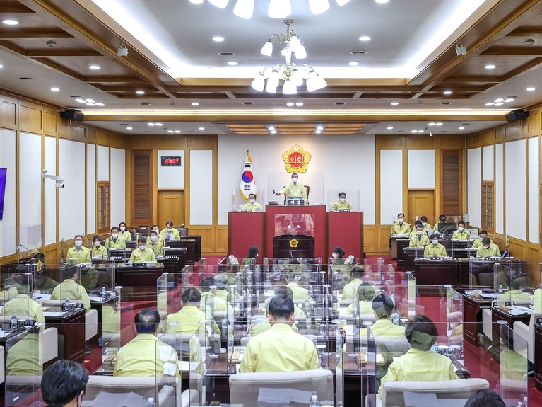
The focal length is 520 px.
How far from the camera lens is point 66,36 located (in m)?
5.83

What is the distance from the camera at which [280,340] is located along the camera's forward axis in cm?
327

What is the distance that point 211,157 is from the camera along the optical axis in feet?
50.3

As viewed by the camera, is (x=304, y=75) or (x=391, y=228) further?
(x=391, y=228)

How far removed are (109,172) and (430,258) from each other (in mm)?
8910

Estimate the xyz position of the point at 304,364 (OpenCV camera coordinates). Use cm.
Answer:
(21, 100, 322)

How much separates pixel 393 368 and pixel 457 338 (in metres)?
1.27

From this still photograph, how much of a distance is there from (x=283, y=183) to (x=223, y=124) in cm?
359

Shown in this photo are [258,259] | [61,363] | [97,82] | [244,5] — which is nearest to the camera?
[61,363]

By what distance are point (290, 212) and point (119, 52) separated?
6214 millimetres

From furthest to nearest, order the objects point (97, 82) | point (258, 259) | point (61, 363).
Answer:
point (258, 259)
point (97, 82)
point (61, 363)

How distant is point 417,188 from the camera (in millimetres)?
15112

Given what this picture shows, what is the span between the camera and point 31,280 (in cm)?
696

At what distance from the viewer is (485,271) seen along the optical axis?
7.36 metres

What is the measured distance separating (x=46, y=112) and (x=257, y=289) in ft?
21.9

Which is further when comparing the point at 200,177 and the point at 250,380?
the point at 200,177

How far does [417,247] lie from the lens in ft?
35.3

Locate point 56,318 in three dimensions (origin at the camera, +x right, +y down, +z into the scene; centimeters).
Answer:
(-240, 129, 597)

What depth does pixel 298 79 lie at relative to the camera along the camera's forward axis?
6304mm

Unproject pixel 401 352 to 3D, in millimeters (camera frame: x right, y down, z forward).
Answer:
(779, 888, 3066)

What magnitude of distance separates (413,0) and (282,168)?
9987mm

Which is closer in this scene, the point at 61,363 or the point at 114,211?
the point at 61,363

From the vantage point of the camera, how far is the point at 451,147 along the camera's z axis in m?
15.0
